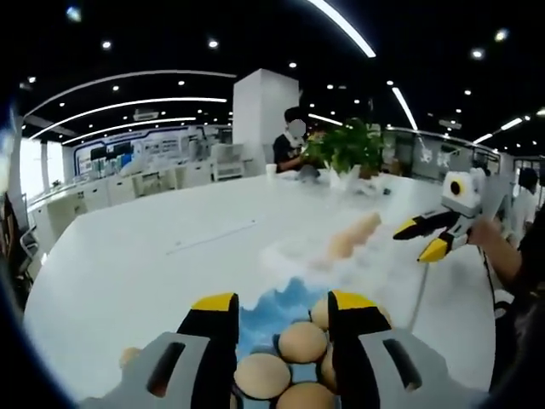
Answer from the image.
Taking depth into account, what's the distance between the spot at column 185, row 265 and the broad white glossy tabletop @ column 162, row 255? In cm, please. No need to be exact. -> Straight line: 7 cm.
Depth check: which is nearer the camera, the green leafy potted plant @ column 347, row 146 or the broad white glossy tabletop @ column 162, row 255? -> It's the broad white glossy tabletop.
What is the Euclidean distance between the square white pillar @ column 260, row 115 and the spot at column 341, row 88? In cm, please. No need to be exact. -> Estimated: 242 cm.
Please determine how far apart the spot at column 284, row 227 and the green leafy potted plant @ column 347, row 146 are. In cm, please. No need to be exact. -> It's about 45 cm.
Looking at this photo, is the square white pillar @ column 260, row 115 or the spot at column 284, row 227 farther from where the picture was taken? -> The square white pillar @ column 260, row 115 is the more distant one.
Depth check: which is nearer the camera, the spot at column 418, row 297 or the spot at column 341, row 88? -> It's the spot at column 418, row 297.
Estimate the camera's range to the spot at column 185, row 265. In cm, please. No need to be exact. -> Looks like 28 cm.
